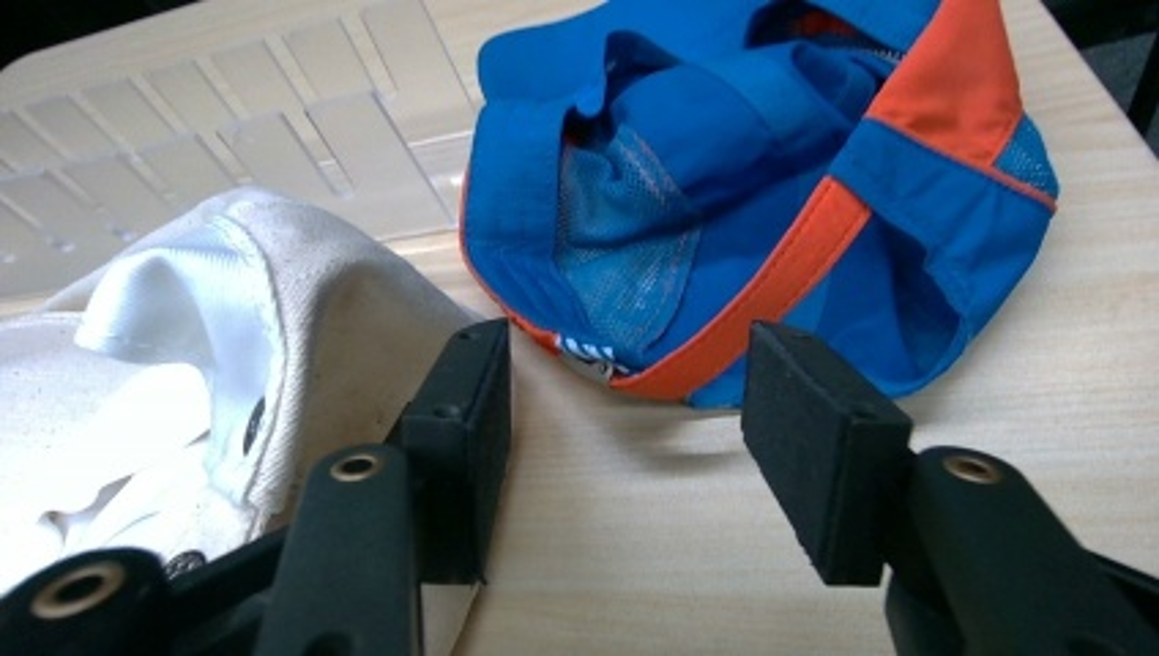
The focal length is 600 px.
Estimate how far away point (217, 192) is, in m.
0.238
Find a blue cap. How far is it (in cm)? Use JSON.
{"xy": [764, 206], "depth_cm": 19.5}
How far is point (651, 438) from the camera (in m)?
0.171
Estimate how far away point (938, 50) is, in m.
0.150
